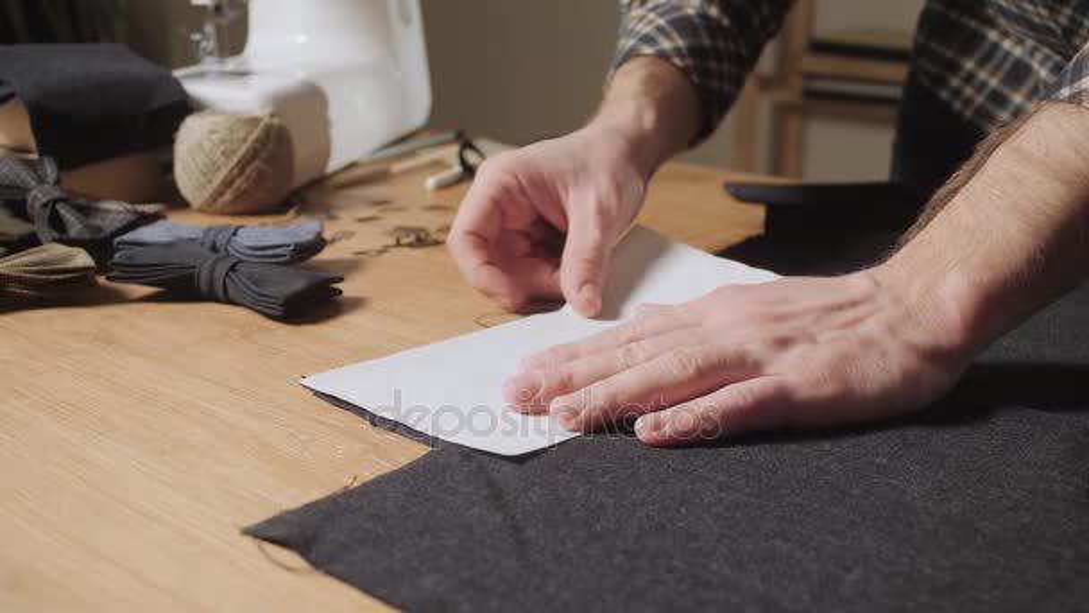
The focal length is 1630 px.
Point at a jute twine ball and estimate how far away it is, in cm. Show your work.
Position in the image: (233, 162)
Edges: (174, 155), (291, 171)
Span in the image = sqrt((291 - 174)**2 + (171 - 155)**2) = 118 px
Real span ~ 6.6 cm
Distance = focal length * real span / span in the image = 1630 * 6.6 / 118 = 91.2 cm
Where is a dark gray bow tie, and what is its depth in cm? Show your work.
Position in the image: (224, 278)
Edges: (111, 260), (339, 294)
Span in the image = sqrt((339 - 111)**2 + (294 - 260)**2) = 231 px
Real span ~ 11.0 cm
Distance = focal length * real span / span in the image = 1630 * 11.0 / 231 = 77.6 cm
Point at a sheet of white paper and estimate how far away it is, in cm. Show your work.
Position in the image: (493, 353)
Edges: (368, 411), (765, 271)
Span in the image = sqrt((765 - 368)**2 + (411 - 271)**2) = 421 px
Real span ~ 17.7 cm
Distance = focal length * real span / span in the image = 1630 * 17.7 / 421 = 68.5 cm
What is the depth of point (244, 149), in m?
0.910
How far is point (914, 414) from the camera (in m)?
0.641
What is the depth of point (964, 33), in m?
0.990
